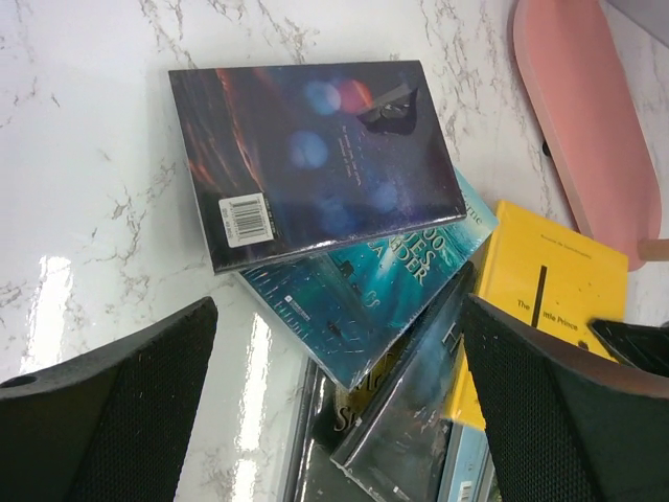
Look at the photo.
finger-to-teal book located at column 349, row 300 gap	18 centimetres.
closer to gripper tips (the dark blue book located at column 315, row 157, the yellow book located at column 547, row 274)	The dark blue book.
